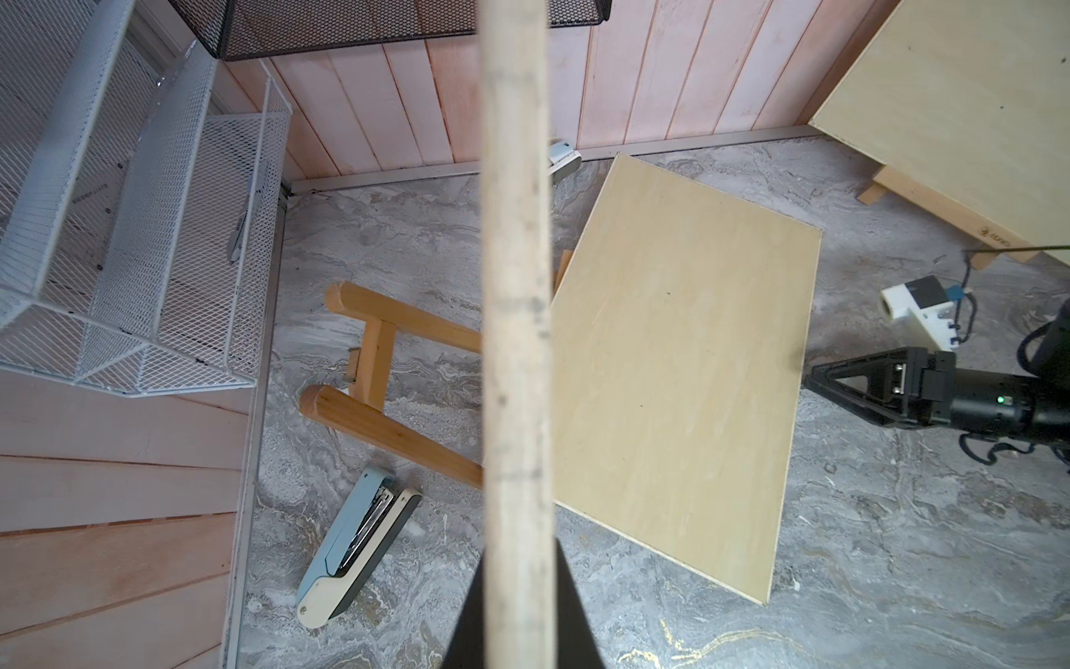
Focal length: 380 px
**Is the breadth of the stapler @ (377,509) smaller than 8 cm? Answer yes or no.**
Yes.

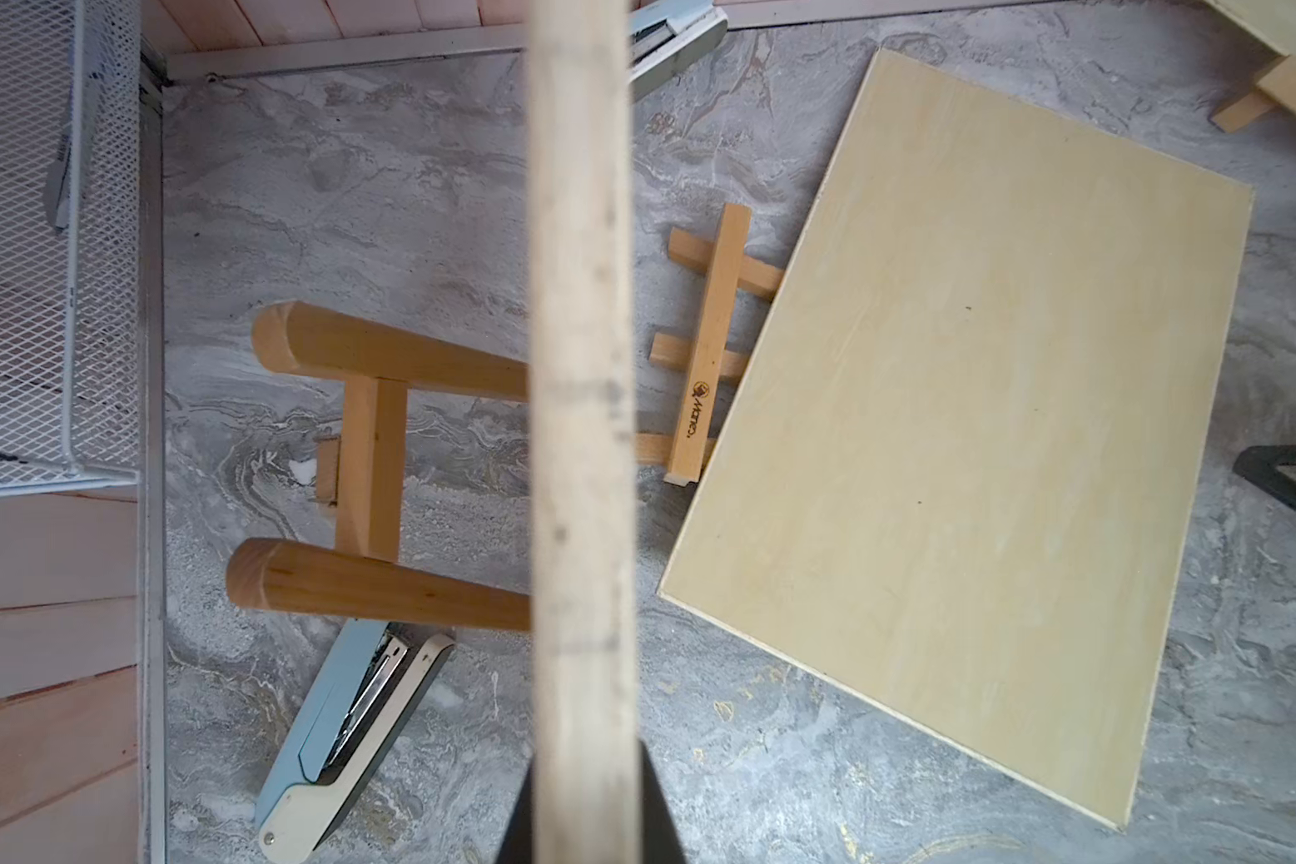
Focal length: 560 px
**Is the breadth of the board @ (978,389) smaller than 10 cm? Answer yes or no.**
No.

